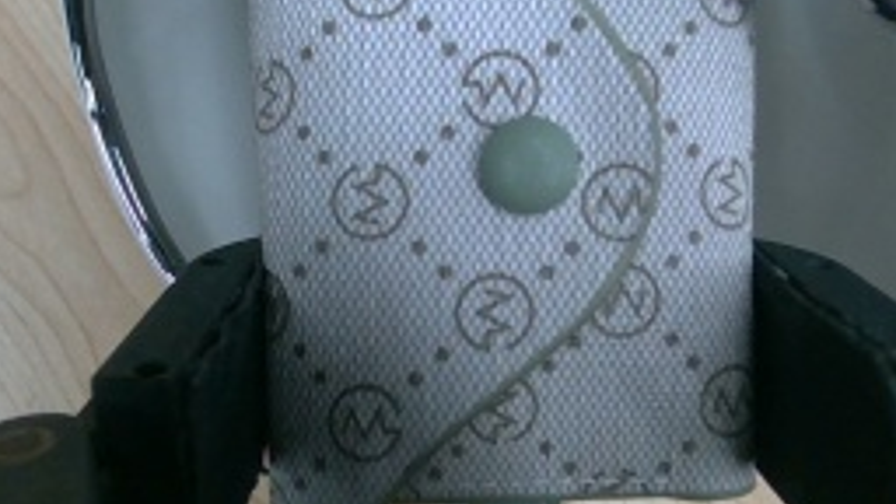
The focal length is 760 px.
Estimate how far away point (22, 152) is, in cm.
16.6
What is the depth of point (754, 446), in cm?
8.9
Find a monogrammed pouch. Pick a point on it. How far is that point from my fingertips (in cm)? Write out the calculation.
Where the fingertips would meet: pixel (499, 285), depth ≈ 11.2 cm
Monogrammed pouch: pixel (495, 173), depth ≈ 8.1 cm
Forward = object depth − fingertip depth = 8.1 − 11.2 = -3.1 cm
Right of the fingertips ≈ -0.3 cm
Down from the fingertips ≈ -1.4 cm
Total distance = √(forward² + right² + down²) = √((-3.1)² + (-0.3)² + (-1.4)²) = 3.4 cm
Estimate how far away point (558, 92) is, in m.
0.081
